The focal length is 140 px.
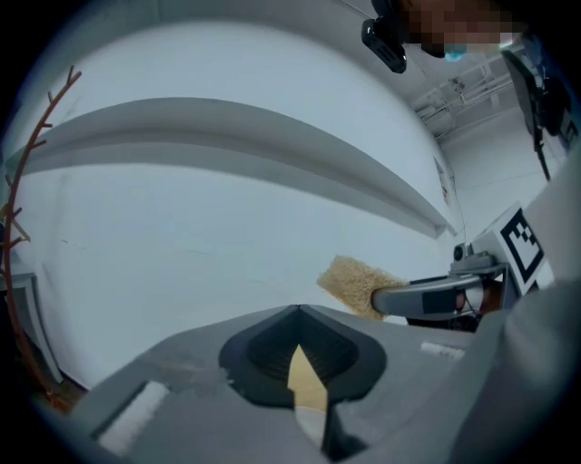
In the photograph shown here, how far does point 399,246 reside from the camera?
71.1cm

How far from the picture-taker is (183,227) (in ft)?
1.14

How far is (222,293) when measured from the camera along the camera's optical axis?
378 millimetres

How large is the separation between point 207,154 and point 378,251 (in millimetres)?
847

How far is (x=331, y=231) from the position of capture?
0.54 m

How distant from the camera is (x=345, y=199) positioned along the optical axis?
22.60 inches

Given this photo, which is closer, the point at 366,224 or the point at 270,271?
the point at 270,271

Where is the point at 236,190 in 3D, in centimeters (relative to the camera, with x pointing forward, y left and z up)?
(41.4, 18.3, 14.3)

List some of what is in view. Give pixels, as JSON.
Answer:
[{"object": "scrubber", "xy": [357, 283]}]

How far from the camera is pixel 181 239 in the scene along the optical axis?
343 millimetres

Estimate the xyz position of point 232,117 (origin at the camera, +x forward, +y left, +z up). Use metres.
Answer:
(0.327, 0.186, 0.366)

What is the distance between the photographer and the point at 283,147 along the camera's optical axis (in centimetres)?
47.1

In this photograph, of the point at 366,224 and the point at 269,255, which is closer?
the point at 269,255

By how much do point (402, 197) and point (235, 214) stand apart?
3.038 feet

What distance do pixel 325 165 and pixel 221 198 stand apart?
0.44 meters

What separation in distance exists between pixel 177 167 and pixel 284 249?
460 millimetres

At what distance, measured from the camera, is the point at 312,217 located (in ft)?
1.67
